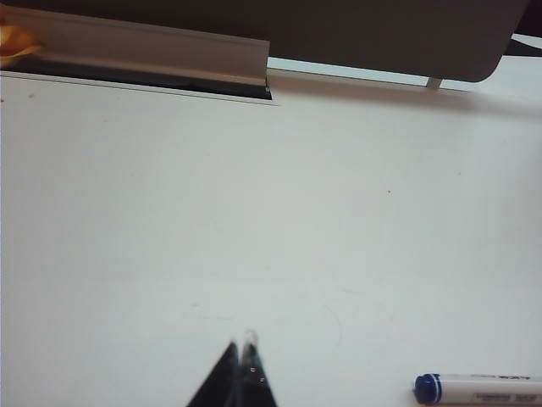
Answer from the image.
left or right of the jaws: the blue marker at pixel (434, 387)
right
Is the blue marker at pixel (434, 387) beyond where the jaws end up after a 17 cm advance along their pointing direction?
no
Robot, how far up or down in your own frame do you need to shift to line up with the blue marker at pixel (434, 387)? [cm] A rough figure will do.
11 cm down
